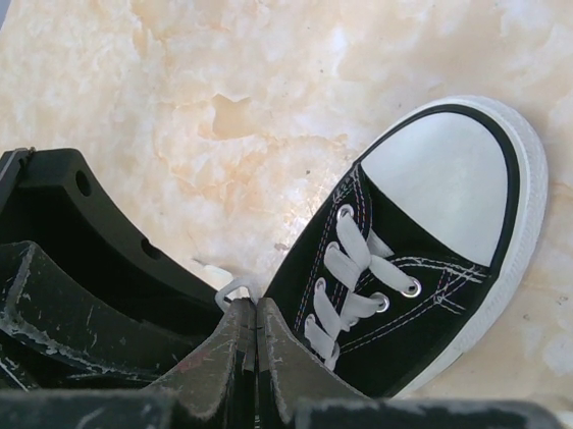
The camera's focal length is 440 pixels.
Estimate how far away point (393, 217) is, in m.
0.182
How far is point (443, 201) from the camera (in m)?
0.173
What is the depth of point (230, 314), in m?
0.125
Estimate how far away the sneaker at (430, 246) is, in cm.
18.2
